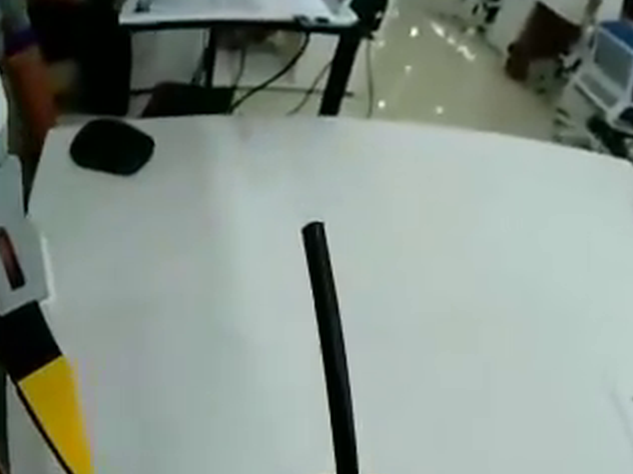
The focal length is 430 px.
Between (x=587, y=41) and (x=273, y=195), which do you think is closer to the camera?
(x=273, y=195)

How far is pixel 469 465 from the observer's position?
28.9 centimetres

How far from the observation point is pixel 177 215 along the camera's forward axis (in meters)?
0.389

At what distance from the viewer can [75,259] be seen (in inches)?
12.94

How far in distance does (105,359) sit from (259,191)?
22.9 centimetres

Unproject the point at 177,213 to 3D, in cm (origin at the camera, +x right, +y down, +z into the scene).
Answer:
(-13.3, -2.4, 39.0)

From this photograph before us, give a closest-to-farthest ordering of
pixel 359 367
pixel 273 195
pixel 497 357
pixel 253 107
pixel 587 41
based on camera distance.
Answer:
pixel 359 367 < pixel 497 357 < pixel 273 195 < pixel 253 107 < pixel 587 41

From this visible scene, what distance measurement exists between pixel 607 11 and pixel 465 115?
1.548 metres

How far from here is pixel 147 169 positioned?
16.51 inches

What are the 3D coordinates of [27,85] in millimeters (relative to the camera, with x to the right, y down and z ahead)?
(-519, -285, 597)

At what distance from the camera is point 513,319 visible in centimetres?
40.5

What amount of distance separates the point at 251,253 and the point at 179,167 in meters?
0.135

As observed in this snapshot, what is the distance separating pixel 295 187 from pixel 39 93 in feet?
1.850

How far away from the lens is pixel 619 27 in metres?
1.962

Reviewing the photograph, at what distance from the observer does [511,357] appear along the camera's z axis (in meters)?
0.371

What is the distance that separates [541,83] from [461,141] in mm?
3174

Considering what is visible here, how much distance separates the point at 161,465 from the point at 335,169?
1.187ft

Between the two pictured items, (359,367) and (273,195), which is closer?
(359,367)

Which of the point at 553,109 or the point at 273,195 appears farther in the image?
the point at 553,109

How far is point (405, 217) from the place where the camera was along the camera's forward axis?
1.527 feet

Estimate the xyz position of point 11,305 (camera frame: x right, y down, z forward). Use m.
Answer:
(-0.106, 0.021, 0.117)

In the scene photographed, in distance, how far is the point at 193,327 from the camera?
1.042 ft

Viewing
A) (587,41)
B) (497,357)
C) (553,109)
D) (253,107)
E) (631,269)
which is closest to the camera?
(497,357)
